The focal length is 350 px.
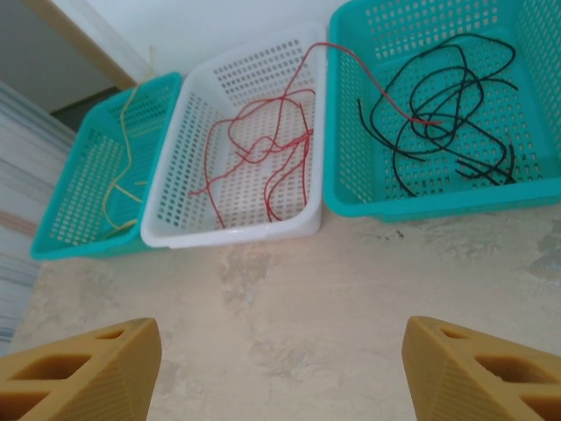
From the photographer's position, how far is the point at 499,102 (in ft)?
1.426

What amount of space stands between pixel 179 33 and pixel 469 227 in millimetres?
632

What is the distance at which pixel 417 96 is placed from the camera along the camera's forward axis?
0.495 metres

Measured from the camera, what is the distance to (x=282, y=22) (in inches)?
25.34

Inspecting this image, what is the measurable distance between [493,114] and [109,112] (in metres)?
0.708

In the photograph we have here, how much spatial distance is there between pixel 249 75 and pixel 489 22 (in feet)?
1.214

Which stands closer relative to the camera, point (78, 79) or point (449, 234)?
point (449, 234)

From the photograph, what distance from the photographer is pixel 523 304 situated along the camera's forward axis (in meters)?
0.333

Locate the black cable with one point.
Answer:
(438, 105)

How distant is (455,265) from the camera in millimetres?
377

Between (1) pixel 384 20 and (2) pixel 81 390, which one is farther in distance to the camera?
(1) pixel 384 20

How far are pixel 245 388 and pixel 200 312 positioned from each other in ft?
0.422

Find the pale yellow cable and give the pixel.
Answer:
[129,158]

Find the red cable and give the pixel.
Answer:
(255, 149)

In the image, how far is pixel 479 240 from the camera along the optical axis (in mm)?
377

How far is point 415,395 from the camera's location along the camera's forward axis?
0.088 meters

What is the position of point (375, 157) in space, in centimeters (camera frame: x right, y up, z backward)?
(13.5, 7.1, -47.9)

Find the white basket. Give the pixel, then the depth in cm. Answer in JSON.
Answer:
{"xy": [232, 231], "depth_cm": 39.9}

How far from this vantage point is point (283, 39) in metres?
0.544

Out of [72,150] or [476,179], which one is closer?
[476,179]

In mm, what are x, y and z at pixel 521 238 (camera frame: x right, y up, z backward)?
(255, -31, -360)
